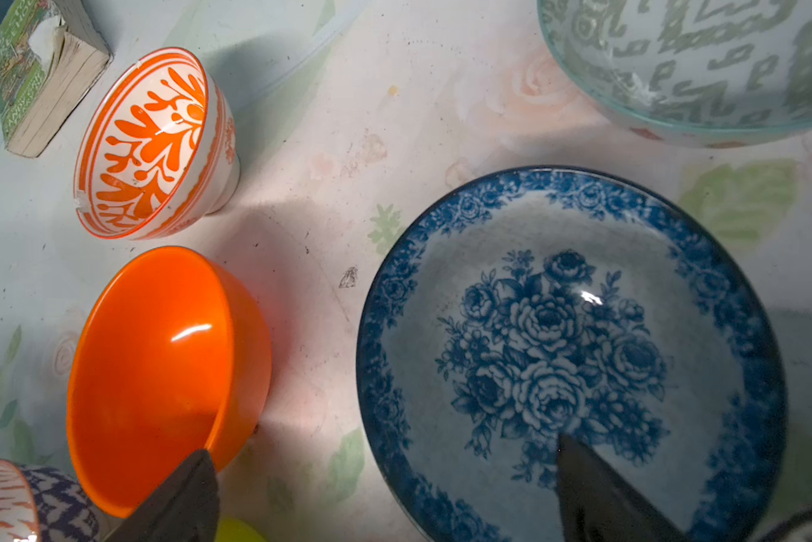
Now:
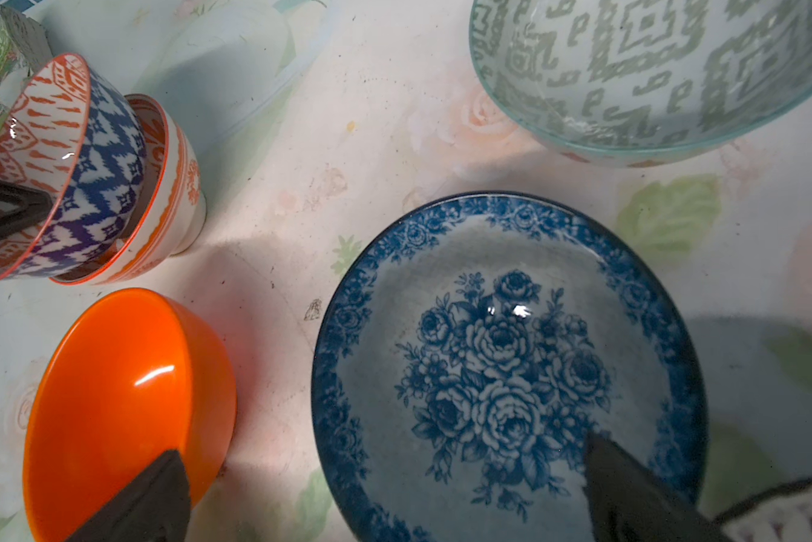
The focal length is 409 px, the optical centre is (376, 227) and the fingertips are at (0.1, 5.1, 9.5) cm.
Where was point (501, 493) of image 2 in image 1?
[542, 472]
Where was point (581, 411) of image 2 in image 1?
[630, 397]
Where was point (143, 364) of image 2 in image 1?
[180, 321]
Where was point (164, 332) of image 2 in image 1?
[203, 292]
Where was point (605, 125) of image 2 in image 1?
[676, 101]
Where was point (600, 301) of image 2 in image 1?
[663, 287]
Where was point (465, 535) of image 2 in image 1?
[507, 511]
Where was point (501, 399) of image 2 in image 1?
[544, 379]
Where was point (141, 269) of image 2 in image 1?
[177, 227]
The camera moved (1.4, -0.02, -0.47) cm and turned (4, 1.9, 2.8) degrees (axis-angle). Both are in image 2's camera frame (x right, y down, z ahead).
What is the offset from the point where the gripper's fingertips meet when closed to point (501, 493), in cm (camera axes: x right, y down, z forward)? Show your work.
Same point in image 1: (542, 472)
Lens distortion: small
Corrected for the turn = (542, 472) rotated by (-4, -1.9, -2.8) degrees = (546, 500)
Parallax in x = 546 - 501 = 45 px
Pixels from centre = 546 - 376 = 170 px
Depth = (focal length * move right - pixels from centre * move ahead) / parallax = (409 * 1.4 - 170 * (-0.47)) / 45 = (572.6 - (-79.9)) / 45 = 652.5 / 45 = 14.5 cm
Right of the camera: about 4.4 cm
Down from the camera: about 8.8 cm
Offset = (right, down, depth) - fingertips = (4.4, 8.8, 14.5) - (0.1, 5.1, 9.5) = (4.3, 3.7, 5.0) cm
Between the fingers? no
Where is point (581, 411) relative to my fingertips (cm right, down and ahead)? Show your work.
Same point in image 1: (630, 397)
Lens distortion: small
Corrected for the turn = (630, 397) rotated by (-4, -1.9, -2.8) degrees = (628, 415)
Parallax in x = 628 - 581 = 47 px
Pixels from centre = 628 - 376 = 252 px
Depth = (focal length * move right - pixels from centre * move ahead) / parallax = (409 * 1.4 - 252 * (-0.47)) / 47 = (572.6 - (-118.44)) / 47 = 691.04 / 47 = 14.7 cm
Right of the camera: about 7.3 cm
Down from the camera: about 6.1 cm
Offset = (right, down, depth) - fingertips = (7.3, 6.1, 14.7) - (0.1, 5.1, 9.5) = (7.2, 1.0, 5.2) cm
Between the fingers? no
